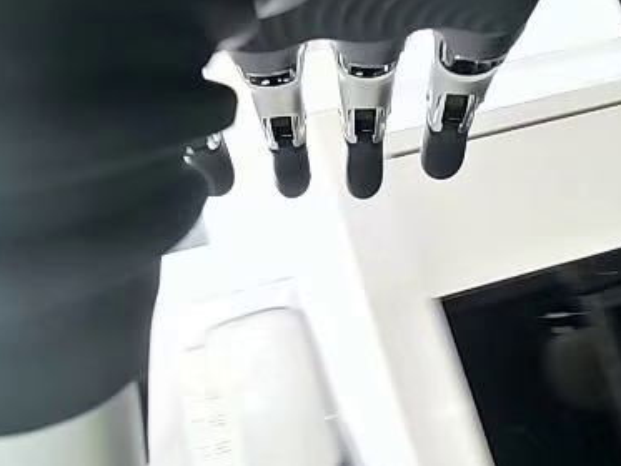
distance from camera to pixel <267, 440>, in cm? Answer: 69.6 cm.
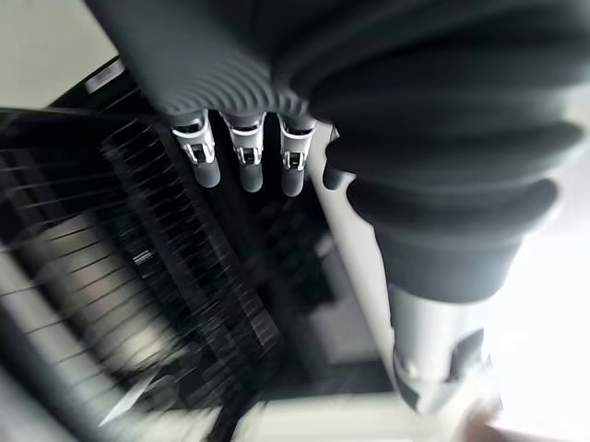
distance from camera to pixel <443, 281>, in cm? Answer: 7.1 cm.
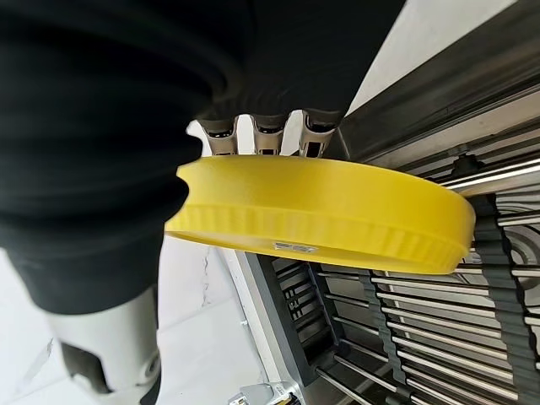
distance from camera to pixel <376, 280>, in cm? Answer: 31.6 cm.
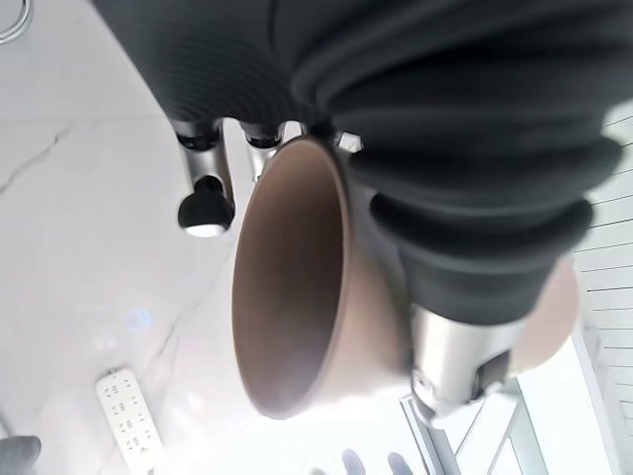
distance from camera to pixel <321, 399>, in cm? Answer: 8.8 cm.
